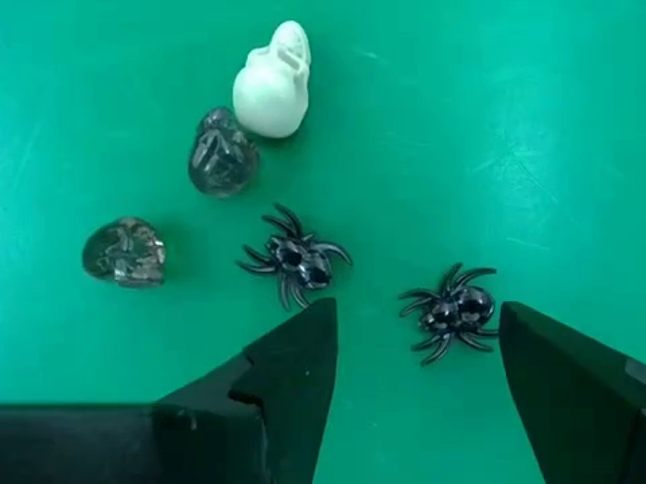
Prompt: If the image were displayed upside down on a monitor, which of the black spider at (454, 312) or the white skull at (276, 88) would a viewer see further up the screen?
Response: The black spider

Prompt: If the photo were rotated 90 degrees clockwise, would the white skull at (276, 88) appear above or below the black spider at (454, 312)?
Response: Above

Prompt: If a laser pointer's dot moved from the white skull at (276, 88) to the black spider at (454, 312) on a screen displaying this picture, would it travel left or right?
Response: Right

